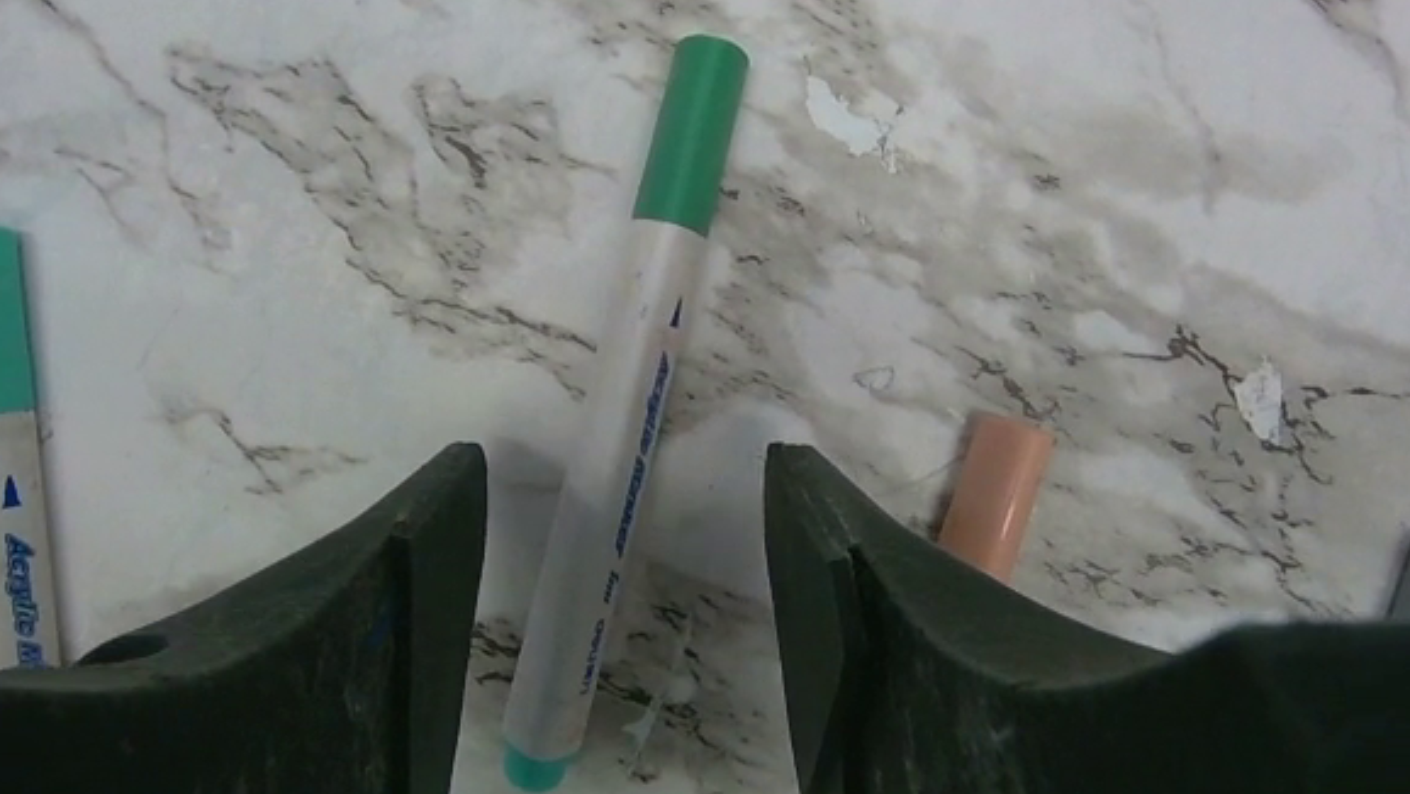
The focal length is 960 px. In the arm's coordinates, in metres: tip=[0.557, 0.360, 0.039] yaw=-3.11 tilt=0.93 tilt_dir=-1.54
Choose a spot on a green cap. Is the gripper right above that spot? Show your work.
Green cap: at (695, 125)
Spot straight below the gripper: (626, 458)
Offset right in the image ~ 0.011 m
Offset up in the image ~ 0.053 m
Image right, in the arm's axes = (cos(yaw), sin(yaw)) = (cos(-3.11), sin(-3.11)) = (-1.000, -0.032)
Image up, in the arm's axes = (-sin(yaw), cos(yaw)) = (0.032, -1.000)
Move = offset right * image right + offset up * image up = 0.011 * (-1.000, -0.032) + 0.053 * (0.032, -1.000) = (-0.009, -0.053) m
Goal = tip + move = (0.557, 0.360) + (-0.009, -0.053) = (0.548, 0.307) m
Length of the move = sqrt((-0.009)**2 + (-0.053)**2) = 0.054 m
Lined up (within 0.02 m)? 0.054 >= 0.02, so no
